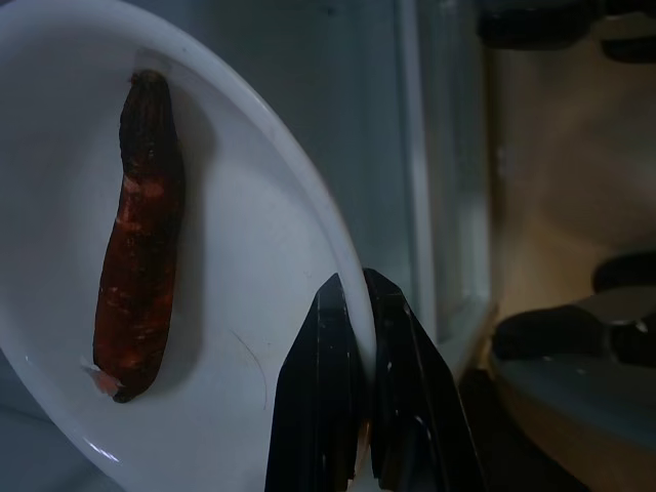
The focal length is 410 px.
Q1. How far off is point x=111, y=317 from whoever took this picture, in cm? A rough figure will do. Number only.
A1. 13

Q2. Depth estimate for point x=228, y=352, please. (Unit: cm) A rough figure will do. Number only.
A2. 14

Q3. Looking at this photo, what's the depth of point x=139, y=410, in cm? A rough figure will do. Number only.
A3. 15

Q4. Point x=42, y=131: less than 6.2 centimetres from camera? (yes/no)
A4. no

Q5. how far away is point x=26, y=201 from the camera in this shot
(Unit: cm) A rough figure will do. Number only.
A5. 14

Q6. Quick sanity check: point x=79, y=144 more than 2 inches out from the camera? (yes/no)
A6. yes

